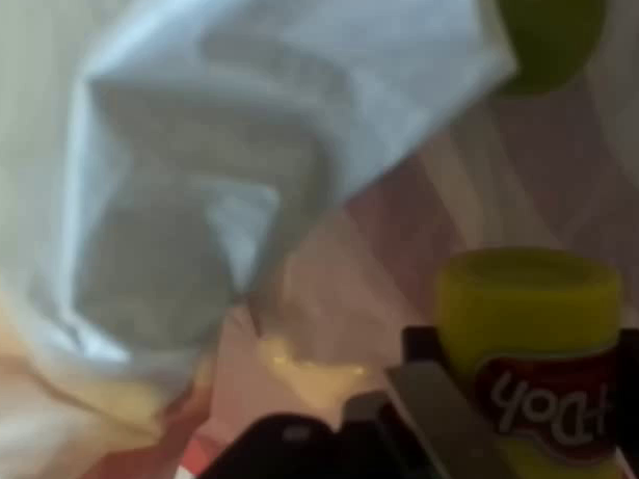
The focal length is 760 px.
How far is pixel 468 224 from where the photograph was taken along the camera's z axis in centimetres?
18.7

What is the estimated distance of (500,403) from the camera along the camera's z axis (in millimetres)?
145

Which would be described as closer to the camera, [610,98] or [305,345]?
[610,98]

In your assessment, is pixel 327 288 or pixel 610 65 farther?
pixel 327 288

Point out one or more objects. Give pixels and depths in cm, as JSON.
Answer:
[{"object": "small yellow cylindrical tub", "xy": [530, 301], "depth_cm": 14.2}]

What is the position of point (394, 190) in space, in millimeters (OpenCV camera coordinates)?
(19, -12, 189)

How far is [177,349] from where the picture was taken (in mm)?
185

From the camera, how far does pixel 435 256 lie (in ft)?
0.633

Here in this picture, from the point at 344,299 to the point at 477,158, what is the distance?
5.4 cm

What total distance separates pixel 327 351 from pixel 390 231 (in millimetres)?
43

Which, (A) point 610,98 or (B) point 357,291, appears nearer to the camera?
(A) point 610,98

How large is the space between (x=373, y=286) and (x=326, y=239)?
1.8 centimetres

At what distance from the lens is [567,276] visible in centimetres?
14.9

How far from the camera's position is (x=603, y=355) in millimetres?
145

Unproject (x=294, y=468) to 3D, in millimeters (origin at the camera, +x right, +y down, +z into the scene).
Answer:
(-3, 32, 106)

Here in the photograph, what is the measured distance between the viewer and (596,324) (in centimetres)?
14.3

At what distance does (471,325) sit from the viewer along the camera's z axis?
147 mm
